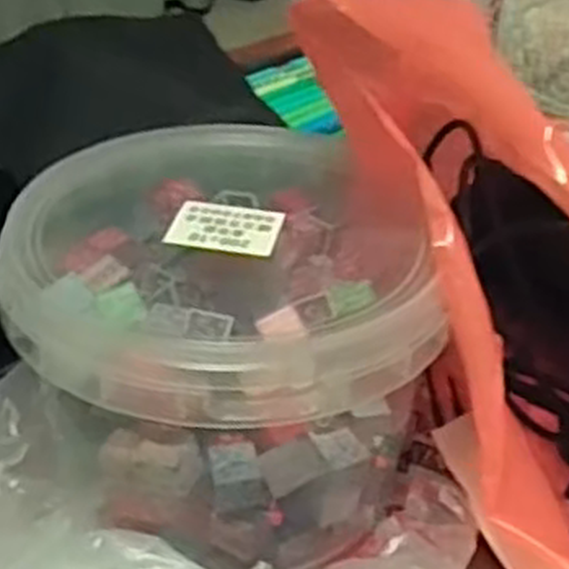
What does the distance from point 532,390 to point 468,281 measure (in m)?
0.13

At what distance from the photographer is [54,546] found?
41.2 centimetres

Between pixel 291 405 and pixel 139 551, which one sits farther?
pixel 139 551

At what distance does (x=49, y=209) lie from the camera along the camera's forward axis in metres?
0.47

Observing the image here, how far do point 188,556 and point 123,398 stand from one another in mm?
106

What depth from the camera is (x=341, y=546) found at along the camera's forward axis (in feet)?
1.54

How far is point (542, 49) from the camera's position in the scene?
127.7 cm

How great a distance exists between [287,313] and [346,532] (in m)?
0.12

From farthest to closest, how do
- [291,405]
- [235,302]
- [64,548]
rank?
1. [235,302]
2. [64,548]
3. [291,405]

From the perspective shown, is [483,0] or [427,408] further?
[483,0]

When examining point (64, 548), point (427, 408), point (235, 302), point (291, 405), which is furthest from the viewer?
point (427, 408)

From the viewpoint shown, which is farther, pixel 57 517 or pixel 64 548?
pixel 57 517

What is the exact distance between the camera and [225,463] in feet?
1.36

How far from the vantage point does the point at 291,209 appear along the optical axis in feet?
1.70

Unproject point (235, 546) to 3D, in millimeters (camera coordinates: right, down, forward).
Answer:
(-23, 121, 438)

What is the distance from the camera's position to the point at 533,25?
50.48 inches

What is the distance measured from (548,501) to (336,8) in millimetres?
252

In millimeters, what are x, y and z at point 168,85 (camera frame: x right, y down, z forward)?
(-78, -134, 643)

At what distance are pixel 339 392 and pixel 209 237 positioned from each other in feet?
0.34

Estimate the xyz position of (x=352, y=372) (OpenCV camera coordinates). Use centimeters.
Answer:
(2.7, 3.5, 38.1)

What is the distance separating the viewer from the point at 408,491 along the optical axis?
0.48m

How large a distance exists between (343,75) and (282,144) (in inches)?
4.23

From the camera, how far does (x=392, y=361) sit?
387 mm
